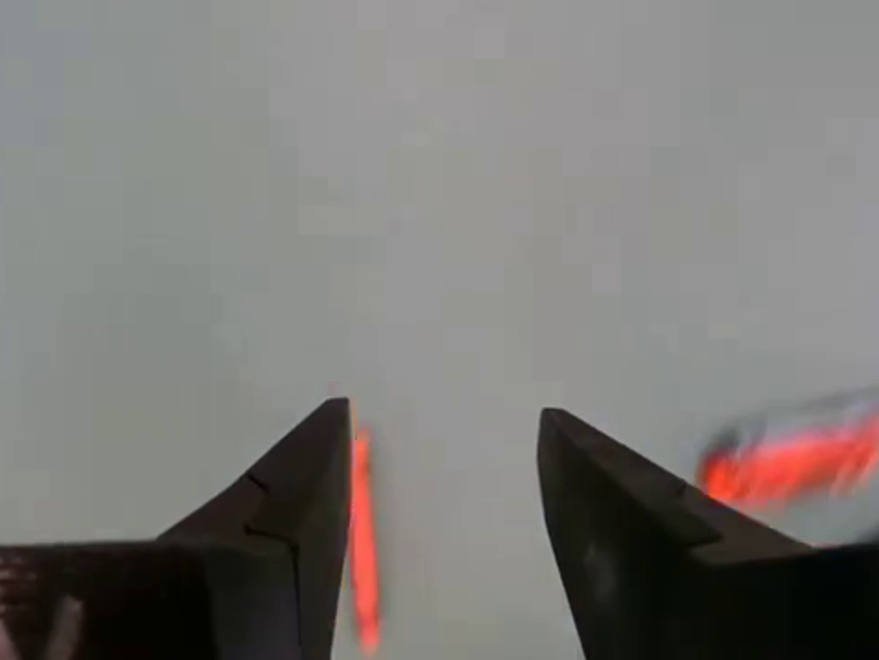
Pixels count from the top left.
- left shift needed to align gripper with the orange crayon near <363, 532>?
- yes
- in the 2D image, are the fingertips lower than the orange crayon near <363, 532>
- no
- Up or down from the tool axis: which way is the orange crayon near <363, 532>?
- down
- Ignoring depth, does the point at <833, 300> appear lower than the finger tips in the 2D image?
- no
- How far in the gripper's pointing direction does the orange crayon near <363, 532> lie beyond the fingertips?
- 7.8 centimetres
